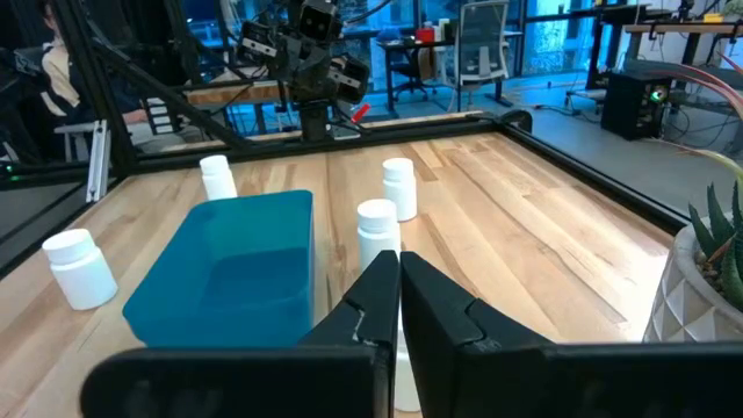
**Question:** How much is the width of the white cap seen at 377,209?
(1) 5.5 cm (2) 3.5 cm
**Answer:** 2

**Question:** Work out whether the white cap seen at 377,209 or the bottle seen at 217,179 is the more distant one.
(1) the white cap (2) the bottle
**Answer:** 2

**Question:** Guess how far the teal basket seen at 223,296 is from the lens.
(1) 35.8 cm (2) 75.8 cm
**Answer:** 1

